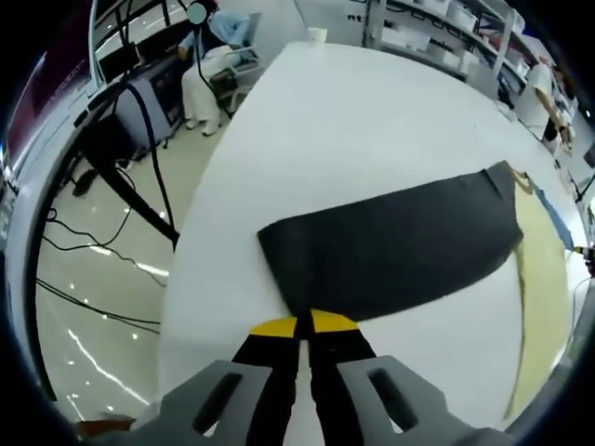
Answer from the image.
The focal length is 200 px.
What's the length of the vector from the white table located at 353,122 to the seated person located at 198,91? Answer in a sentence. From the white table located at 353,122 to the seated person located at 198,91 it is 175.0 cm.
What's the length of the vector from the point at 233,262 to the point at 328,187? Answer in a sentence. From the point at 233,262 to the point at 328,187 it is 10.9 cm.
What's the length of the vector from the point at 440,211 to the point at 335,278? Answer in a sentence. From the point at 440,211 to the point at 335,278 it is 13.4 cm.
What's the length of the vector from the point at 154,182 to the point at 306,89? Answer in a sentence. From the point at 154,182 to the point at 306,89 it is 153.7 cm.
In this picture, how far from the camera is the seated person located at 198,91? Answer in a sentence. The estimated depth of the seated person located at 198,91 from the camera is 127.9 cm.
